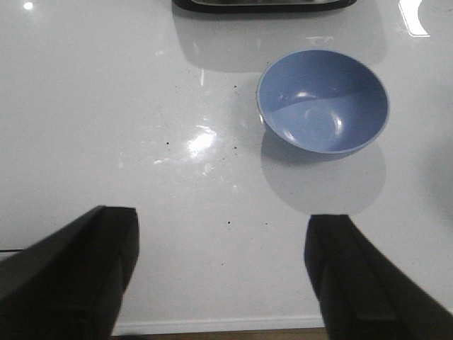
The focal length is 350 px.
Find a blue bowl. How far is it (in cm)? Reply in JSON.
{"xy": [321, 99], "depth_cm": 41.5}
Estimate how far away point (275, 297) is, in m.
0.32
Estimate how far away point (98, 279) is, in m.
0.08
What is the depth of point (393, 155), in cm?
38.7
